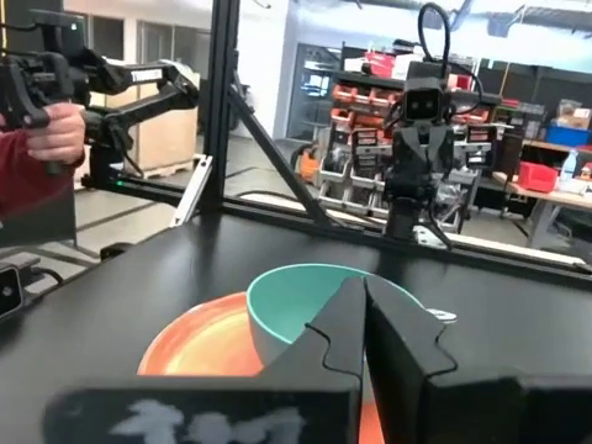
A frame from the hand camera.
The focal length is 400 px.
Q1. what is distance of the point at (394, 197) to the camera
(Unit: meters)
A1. 0.7m.

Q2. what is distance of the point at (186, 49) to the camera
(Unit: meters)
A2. 4.4m.

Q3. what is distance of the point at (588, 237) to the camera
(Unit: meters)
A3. 2.4m.

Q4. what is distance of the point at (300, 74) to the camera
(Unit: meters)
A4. 4.5m.

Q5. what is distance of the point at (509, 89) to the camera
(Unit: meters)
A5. 3.5m.

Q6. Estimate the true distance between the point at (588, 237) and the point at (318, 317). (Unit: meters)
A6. 2.9m.

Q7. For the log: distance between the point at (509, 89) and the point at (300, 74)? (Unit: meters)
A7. 2.2m.

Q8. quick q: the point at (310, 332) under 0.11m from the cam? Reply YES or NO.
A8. YES.

